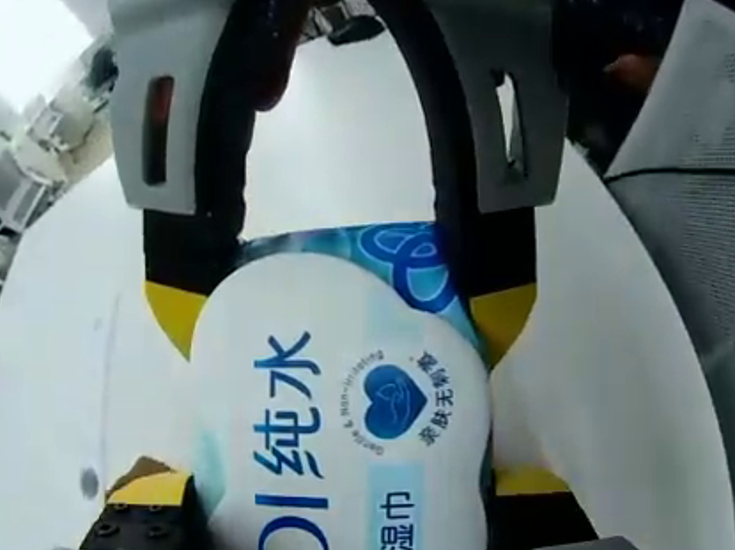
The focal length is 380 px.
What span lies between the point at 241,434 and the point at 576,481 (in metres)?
0.224

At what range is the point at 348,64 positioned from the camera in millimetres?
517

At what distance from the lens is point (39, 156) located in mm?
2512

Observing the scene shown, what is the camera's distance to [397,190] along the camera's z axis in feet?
1.163

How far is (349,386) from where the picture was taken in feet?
0.271

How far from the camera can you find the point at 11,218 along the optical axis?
5.622 feet

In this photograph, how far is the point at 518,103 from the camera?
7.2 cm

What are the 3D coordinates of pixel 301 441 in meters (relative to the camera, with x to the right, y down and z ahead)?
(-0.014, 0.038, 0.079)

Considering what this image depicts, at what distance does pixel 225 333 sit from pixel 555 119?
94mm

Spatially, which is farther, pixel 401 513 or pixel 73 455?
pixel 73 455

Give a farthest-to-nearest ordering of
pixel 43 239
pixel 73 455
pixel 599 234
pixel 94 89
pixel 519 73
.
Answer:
1. pixel 94 89
2. pixel 43 239
3. pixel 73 455
4. pixel 599 234
5. pixel 519 73

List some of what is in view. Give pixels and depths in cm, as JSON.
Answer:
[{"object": "white counter", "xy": [64, 356], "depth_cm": 40.2}, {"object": "wipes pack", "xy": [339, 471], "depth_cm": 7.6}]

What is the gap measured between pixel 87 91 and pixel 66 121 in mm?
431

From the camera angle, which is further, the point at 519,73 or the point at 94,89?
the point at 94,89

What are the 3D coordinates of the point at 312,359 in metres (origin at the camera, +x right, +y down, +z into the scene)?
(-0.013, 0.020, 0.085)

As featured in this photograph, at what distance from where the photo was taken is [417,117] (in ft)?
1.316

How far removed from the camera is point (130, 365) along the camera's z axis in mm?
351

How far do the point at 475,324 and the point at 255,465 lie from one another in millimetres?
67
